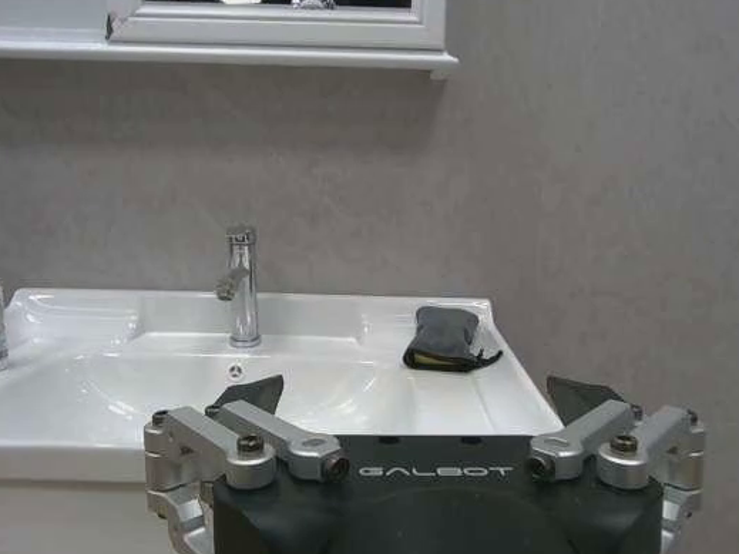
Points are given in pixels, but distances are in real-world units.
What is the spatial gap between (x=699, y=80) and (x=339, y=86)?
593mm

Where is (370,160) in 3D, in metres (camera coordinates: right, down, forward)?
(0.003, -0.193, 0.914)

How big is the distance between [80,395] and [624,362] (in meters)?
0.878

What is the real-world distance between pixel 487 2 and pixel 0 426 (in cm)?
89.9

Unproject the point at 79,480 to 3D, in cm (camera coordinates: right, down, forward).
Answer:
(-26.2, 18.4, 51.4)

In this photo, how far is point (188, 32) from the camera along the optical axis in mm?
777

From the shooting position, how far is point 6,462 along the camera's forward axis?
512 millimetres

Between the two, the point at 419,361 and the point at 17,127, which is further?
the point at 17,127

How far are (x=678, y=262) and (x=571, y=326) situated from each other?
213 millimetres

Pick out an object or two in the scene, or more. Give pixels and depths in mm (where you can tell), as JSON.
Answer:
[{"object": "towel", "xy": [444, 338], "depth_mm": 811}, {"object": "tap", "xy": [241, 286]}]

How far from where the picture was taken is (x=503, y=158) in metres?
0.910

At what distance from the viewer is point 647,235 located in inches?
36.64

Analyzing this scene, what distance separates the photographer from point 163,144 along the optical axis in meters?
0.917

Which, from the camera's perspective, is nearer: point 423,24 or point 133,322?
point 423,24

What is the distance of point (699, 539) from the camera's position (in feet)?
3.396

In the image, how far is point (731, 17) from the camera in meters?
0.863

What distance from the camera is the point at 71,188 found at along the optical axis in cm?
93.4

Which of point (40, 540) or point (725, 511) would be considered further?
point (725, 511)
